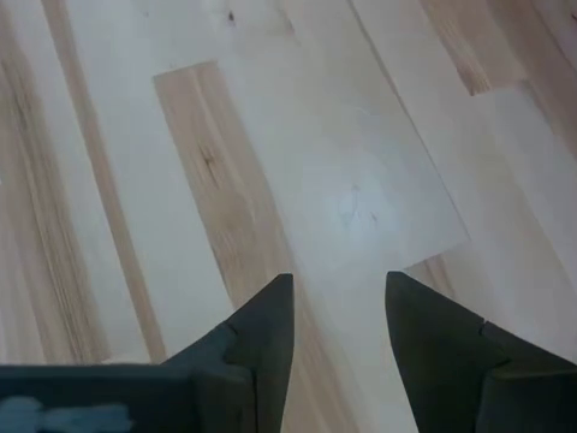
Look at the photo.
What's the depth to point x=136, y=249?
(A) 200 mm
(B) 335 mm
(A) 200 mm
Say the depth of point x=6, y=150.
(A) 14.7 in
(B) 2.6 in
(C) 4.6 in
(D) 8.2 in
(D) 8.2 in
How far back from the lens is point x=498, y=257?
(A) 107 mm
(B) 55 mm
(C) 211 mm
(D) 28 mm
(C) 211 mm
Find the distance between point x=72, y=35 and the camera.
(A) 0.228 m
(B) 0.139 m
(A) 0.228 m
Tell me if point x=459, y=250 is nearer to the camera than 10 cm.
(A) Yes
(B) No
(B) No
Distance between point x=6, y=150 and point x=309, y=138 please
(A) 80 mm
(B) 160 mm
(B) 160 mm
